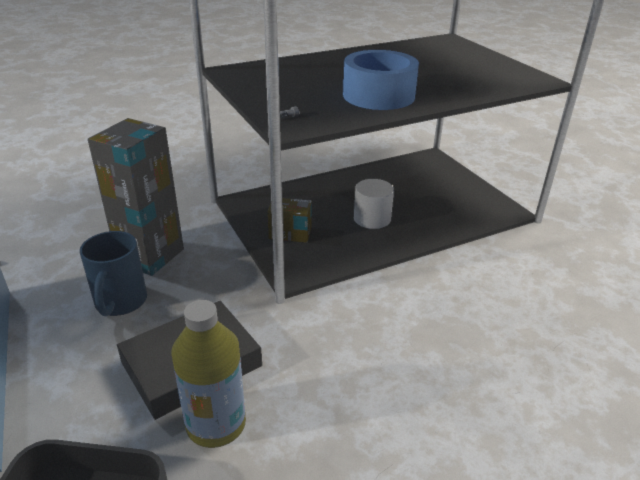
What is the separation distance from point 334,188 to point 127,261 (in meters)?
0.43

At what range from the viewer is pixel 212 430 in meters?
0.59

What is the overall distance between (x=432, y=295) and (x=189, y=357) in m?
0.40

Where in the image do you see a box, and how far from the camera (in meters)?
(139, 188), 0.767 meters

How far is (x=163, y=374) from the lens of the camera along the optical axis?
64.9 cm

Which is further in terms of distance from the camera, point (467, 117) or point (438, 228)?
point (467, 117)

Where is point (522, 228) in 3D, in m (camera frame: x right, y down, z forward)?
(0.338, -0.019, 0.961)

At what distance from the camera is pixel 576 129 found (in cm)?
129.0

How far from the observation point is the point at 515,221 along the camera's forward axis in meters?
0.96

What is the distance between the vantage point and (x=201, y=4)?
2.16m

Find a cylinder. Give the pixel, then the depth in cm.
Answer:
(373,203), 91.0 cm

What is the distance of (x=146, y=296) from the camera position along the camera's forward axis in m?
0.80

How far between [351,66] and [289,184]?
34.1cm

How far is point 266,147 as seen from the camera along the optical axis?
1193 millimetres

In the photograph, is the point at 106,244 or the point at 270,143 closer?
the point at 270,143

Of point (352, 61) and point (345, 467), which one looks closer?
point (345, 467)

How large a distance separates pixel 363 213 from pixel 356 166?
21.1cm

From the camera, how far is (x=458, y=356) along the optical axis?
0.72 metres

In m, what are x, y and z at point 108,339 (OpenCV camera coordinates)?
(-0.271, 0.127, 0.739)
